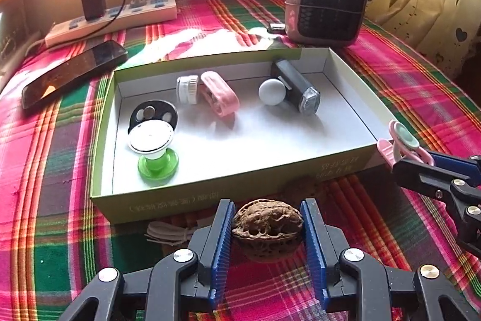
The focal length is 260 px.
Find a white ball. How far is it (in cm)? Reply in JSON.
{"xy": [272, 92], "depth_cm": 24.0}
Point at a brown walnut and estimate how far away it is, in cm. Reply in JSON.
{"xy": [268, 227], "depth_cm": 10.1}
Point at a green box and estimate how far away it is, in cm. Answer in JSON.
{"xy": [225, 192], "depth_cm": 15.9}
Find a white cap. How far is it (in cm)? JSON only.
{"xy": [187, 88], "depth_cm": 22.0}
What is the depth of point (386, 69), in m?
0.349
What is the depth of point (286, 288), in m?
0.141
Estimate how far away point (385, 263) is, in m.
0.155
